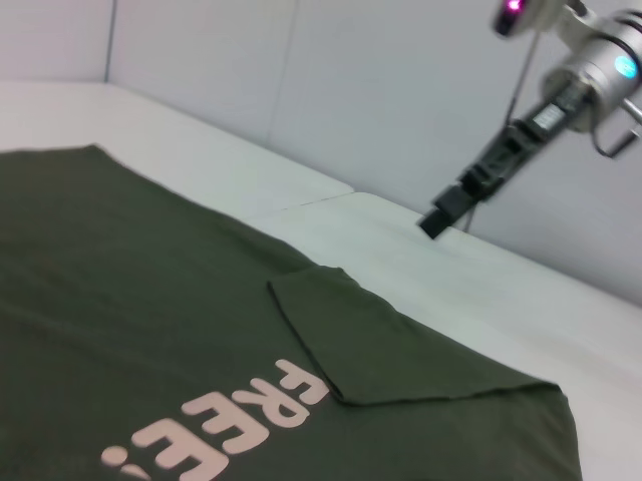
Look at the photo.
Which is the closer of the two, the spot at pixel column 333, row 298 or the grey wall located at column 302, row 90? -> The spot at pixel column 333, row 298
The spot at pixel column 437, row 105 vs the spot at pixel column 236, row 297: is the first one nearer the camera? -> Nope
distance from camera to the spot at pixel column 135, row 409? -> 14.8 inches
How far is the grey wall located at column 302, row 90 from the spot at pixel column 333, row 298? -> 20.7 inches
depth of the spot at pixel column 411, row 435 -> 16.6 inches
